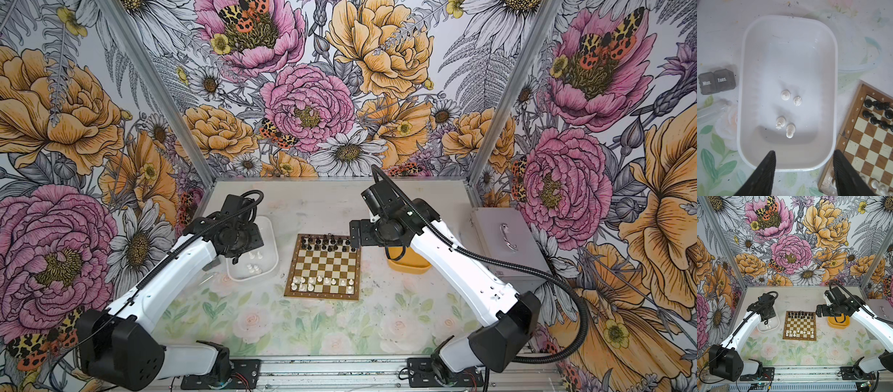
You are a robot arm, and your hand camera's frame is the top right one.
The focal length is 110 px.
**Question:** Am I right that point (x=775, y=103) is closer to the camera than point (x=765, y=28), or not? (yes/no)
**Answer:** No

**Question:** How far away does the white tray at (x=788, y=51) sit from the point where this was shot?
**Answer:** 249 millimetres

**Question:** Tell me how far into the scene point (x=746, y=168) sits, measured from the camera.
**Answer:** 253 millimetres

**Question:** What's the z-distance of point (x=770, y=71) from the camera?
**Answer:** 250 millimetres

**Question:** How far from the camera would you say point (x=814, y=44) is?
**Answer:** 239 millimetres

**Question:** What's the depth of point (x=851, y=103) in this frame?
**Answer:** 249 millimetres

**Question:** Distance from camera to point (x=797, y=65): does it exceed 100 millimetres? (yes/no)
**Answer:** Yes

